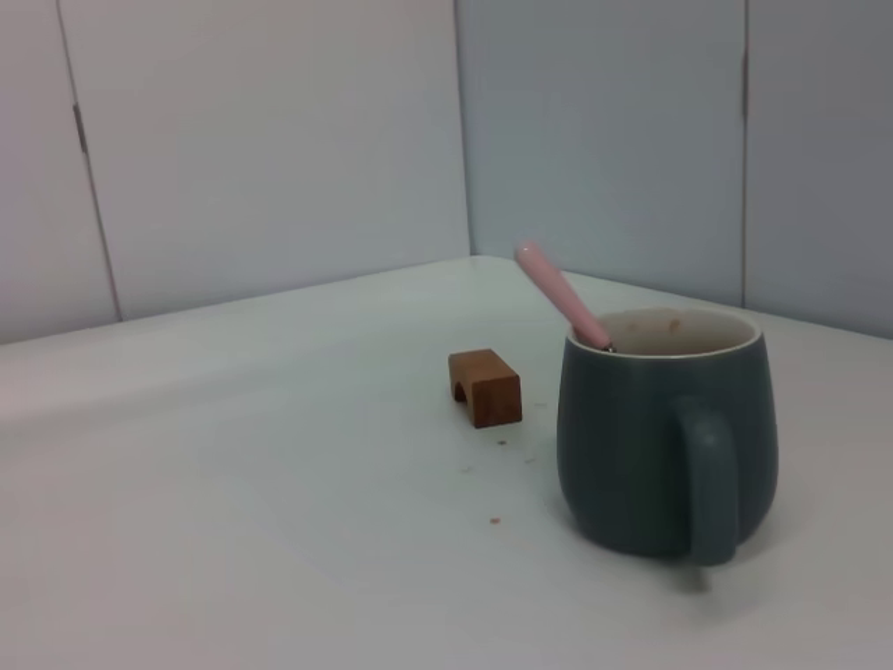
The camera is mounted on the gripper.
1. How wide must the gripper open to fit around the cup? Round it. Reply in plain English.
The cup is roughly 8 cm across.
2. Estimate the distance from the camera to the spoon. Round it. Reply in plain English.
The distance from the camera to the spoon is 36 cm.
